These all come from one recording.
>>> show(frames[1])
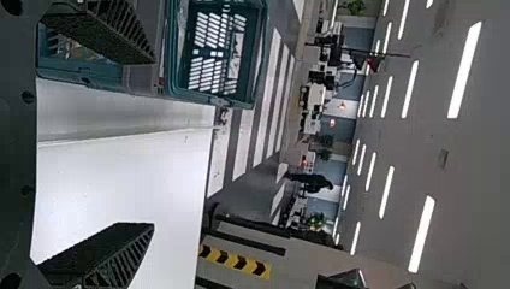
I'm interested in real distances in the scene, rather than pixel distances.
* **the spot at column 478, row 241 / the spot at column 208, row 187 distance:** 2.78 meters.
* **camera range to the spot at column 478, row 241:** 2.60 meters.
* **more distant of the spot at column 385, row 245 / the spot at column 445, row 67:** The spot at column 385, row 245.
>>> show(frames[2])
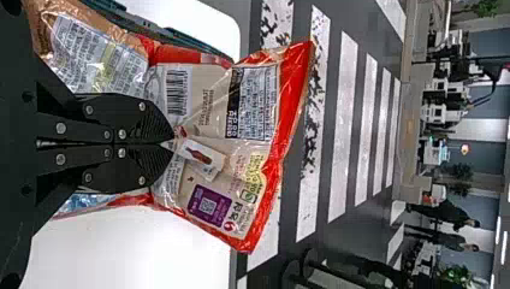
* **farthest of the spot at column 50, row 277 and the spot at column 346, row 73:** The spot at column 346, row 73.
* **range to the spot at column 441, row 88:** 7.38 meters.
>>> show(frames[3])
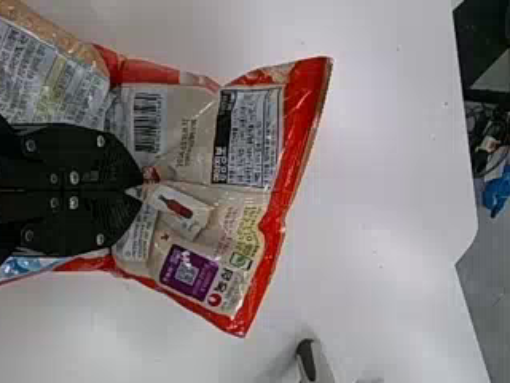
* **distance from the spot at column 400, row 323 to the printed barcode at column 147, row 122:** 0.55 meters.
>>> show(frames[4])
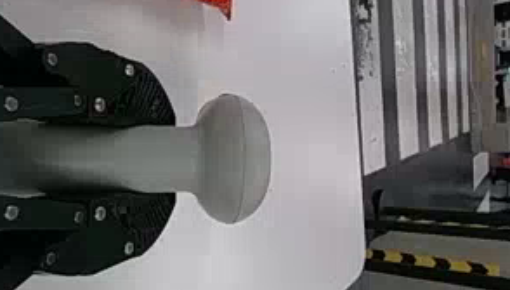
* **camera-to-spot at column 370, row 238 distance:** 2.42 meters.
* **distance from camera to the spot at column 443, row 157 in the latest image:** 4.14 meters.
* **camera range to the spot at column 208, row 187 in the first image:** 2.70 meters.
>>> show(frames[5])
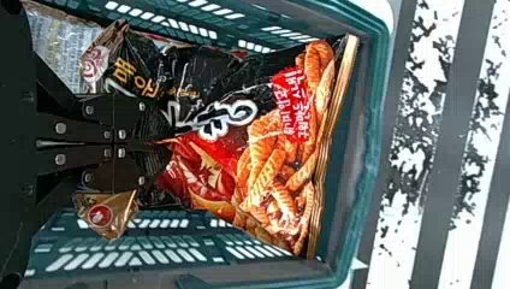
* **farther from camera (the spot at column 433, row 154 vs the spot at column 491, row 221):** The spot at column 491, row 221.
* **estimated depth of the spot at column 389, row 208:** 1.55 meters.
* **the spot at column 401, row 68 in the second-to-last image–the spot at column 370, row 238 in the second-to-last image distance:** 1.47 meters.
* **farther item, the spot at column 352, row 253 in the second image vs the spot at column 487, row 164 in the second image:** The spot at column 487, row 164 in the second image.
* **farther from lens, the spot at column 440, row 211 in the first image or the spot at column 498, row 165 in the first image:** The spot at column 440, row 211 in the first image.
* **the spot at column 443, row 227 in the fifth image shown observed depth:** 1.80 meters.
